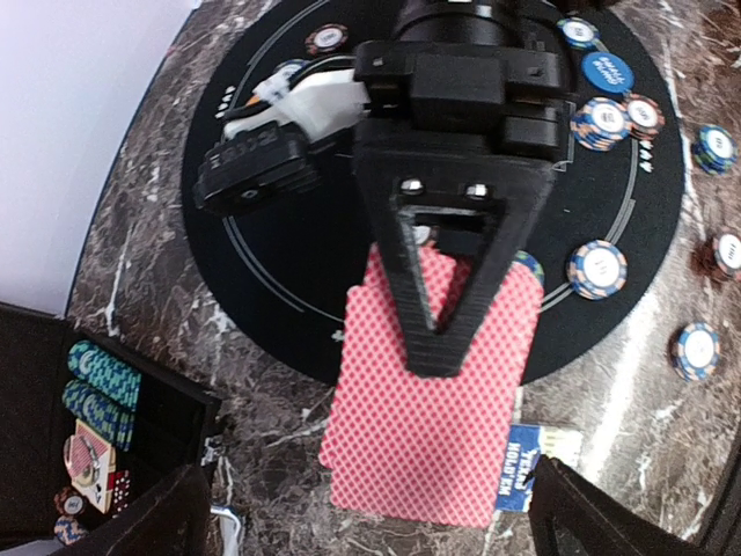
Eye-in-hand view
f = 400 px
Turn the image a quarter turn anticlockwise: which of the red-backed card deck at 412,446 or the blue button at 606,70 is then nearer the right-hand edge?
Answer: The red-backed card deck.
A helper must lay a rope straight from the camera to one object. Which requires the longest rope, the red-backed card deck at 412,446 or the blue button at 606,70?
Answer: The blue button.
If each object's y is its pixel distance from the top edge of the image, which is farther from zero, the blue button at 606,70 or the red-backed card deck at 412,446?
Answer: The red-backed card deck.
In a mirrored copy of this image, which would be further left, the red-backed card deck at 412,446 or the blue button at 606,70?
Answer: The blue button.
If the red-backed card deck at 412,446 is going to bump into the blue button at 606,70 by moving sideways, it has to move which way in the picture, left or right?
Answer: Right.
